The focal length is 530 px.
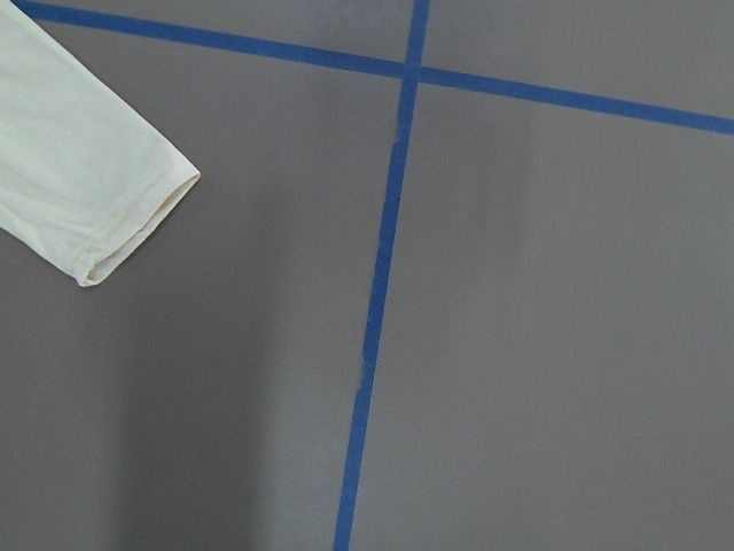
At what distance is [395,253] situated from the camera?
1.102ft

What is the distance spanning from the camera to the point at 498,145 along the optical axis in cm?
33.9

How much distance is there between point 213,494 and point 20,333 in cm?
15.4

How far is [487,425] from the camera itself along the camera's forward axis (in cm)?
34.2

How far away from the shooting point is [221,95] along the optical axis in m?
0.328

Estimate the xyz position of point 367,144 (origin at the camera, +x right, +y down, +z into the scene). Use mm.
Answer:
(-1, -82, 333)

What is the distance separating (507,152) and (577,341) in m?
0.131

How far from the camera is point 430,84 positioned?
0.335 m

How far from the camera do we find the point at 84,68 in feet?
1.057

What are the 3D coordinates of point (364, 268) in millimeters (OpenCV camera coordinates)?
(-3, -4, 335)

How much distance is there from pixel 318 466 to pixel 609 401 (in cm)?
19.4

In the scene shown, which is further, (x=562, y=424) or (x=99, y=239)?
(x=562, y=424)

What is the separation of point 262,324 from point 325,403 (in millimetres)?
64

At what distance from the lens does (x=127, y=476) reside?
32.8cm

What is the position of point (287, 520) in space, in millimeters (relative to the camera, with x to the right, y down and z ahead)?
(-51, 156, 335)

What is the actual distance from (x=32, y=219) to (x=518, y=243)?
11.84 inches

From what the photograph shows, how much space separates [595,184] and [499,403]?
15.5 cm

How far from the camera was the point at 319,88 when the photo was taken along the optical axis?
0.331 m

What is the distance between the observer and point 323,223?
333 millimetres

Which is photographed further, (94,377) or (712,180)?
(712,180)
